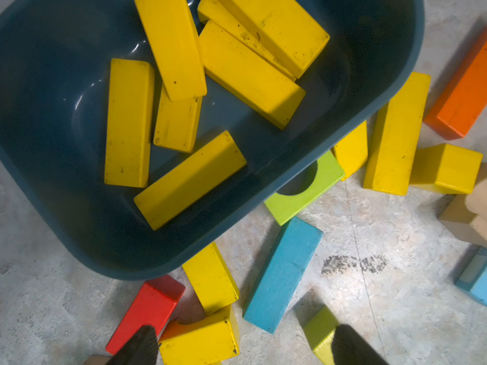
How much should the hand move in the plane normal to the approach direction to point right at the dark teal bin at pixel [48, 47] in inches? Count right and up as positive.
-4.9, +4.1

How far does the hand need to go straight ahead to be even with the yellow bar at pixel [133, 74] in inches?
5.3

Would a 6 in advance of the TCP along its approach vector fall short of the dark teal bin at pixel [48, 47]?
No.

Say whether the arm needs to shift left or right to align with the red block at pixel [160, 293].
left

In the wrist camera image, what side-to-side and up-down translation aligns the tool tip with the yellow bar at pixel [133, 74] in inches? Count right and up as positive.
-3.3, +3.5

In the approach direction, what's the distance between the fingertips and the red block at pixel [160, 293] in inches?
2.5

